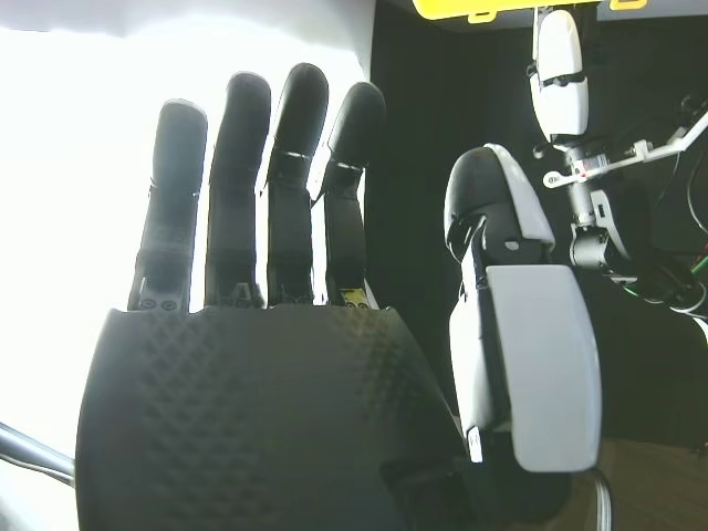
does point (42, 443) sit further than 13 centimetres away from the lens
yes
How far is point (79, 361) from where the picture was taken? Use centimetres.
33.0 centimetres
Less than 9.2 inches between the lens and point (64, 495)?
no
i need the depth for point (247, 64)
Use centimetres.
41.7 centimetres
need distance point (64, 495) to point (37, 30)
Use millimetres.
398 millimetres
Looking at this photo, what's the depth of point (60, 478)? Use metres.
0.292 metres
